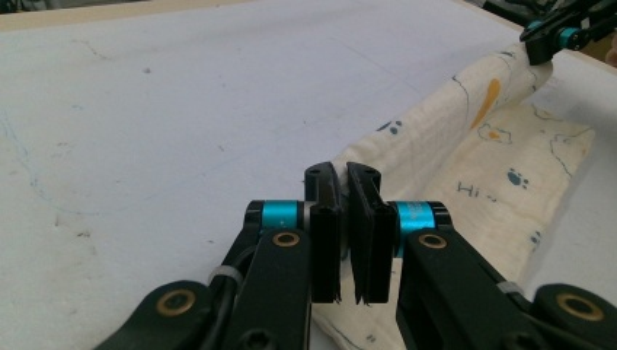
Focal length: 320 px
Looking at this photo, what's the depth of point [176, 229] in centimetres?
15.5 cm
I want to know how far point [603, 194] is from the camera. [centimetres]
23.9 cm
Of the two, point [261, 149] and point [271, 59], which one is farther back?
point [271, 59]
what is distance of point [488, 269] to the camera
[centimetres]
6.5 cm
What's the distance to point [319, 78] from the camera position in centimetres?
27.9 cm
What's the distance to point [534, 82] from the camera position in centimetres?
26.9 cm
